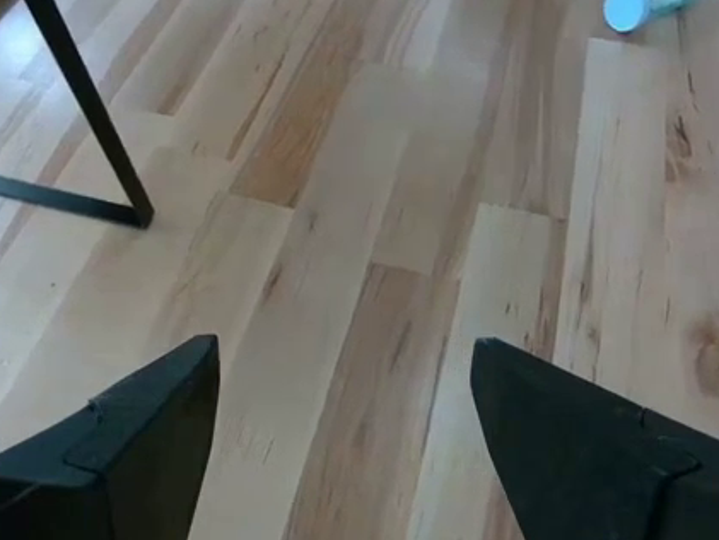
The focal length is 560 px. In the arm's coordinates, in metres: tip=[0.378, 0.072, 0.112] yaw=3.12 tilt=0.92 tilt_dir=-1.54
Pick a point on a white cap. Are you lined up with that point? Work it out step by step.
White cap: pixel (627, 7)
Spot straight below the gripper: (355, 488)
Offset right in the picture ≈ 0.173 m
Offset up in the picture ≈ 0.262 m
Picture right, in the arm's axes = (cos(yaw), sin(yaw)) = (cos(3.12), sin(3.12)) = (-1.000, 0.022)
Picture up, in the arm's axes = (-sin(yaw), cos(yaw)) = (-0.022, -1.000)
Move = offset right × picture right + offset up × picture up = 0.173 × (-1.000, 0.022) + 0.262 × (-0.022, -1.000) = (-0.179, -0.258) m
New position = tip + move = (0.378, 0.072) + (-0.179, -0.258) = (0.199, -0.186) m
Length of the move = √((-0.179)² + (-0.258)²) = 0.314 m
Lined up (within 0.02 m)? 0.314 ≥ 0.02, so no
